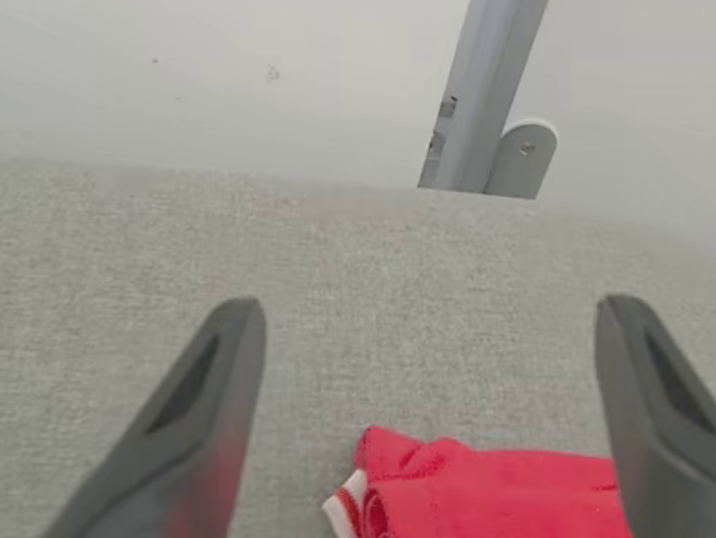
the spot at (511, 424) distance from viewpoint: 11.1 inches.
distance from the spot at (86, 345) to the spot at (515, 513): 5.6 inches.
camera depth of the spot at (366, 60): 20.5 inches.
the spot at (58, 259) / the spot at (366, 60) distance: 11.3 inches.
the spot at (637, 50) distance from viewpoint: 24.2 inches.
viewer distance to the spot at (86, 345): 10.5 inches.
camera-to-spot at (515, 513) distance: 8.3 inches.
